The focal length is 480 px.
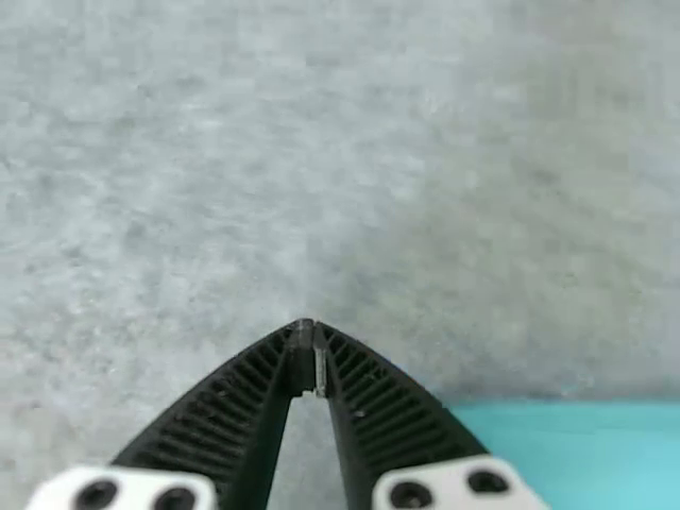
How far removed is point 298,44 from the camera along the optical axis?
0.134 meters

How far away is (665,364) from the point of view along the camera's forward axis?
6.19 inches

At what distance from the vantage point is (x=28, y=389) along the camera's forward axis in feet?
0.434

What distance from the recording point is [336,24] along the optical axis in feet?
0.441

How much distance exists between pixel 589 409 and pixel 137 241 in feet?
0.479

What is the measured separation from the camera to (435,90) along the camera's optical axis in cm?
13.9

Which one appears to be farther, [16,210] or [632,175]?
[632,175]

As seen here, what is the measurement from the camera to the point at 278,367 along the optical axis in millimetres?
107

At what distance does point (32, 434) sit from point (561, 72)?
18.3cm

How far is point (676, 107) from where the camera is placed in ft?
0.490

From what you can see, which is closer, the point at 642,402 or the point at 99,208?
the point at 99,208

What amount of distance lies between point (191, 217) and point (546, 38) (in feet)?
0.377

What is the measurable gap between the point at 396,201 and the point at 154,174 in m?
0.068

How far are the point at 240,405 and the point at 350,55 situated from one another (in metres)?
0.097

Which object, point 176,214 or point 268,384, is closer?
point 268,384

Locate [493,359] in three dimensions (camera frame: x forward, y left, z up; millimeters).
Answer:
(149, -51, -34)

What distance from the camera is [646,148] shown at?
14.9 centimetres

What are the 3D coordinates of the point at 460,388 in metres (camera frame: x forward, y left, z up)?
(0.148, -0.040, -0.042)

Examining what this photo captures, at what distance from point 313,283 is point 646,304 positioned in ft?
0.349

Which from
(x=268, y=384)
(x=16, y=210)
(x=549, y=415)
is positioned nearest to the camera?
(x=268, y=384)

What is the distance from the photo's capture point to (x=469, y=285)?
146mm

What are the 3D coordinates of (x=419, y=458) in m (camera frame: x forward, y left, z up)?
(0.082, -0.015, -0.035)

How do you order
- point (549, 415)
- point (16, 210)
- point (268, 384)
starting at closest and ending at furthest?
point (268, 384), point (16, 210), point (549, 415)
